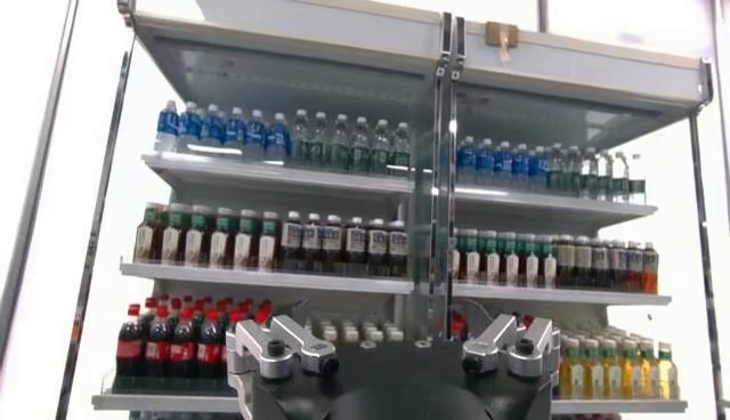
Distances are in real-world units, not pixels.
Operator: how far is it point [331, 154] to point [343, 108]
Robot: About 1.1 ft
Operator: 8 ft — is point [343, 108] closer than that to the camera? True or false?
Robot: True
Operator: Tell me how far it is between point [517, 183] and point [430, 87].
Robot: About 1.6 ft
